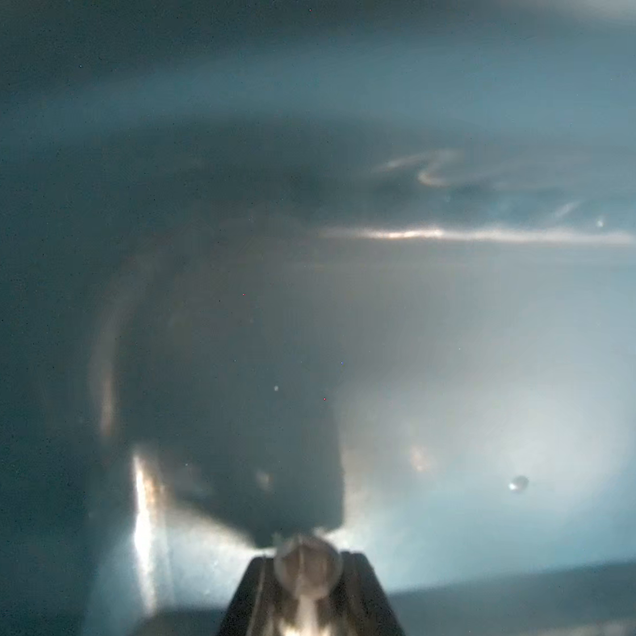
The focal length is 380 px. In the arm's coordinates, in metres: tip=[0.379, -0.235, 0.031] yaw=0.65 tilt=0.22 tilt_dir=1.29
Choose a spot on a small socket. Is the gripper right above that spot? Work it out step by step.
Small socket: at (305, 590)
Where the gripper would land: (313, 561)
Error right in the picture ≈ -0.004 m
Error up in the picture ≈ 0.005 m (measured parallel to the ground, though from here the point appears below the landing spot)
Picture right, in the arm's axes = (cos(yaw), sin(yaw)) = (cos(0.65), sin(0.65)) = (0.796, 0.605)
Picture up, in the arm's axes = (-sin(yaw), cos(yaw)) = (-0.605, 0.796)
Move = error right × picture right + error up × picture up = -0.004 × (0.796, 0.605) + 0.005 × (-0.605, 0.796) = (-0.006, 0.002) m
Target = tip + move = (0.379, -0.235) + (-0.006, 0.002) = (0.373, -0.233) m
Length of the move = √((-0.006)² + 0.002²) = 0.006 m
Lined up (within 0.02 m)? 0.006 < 0.02, so yes
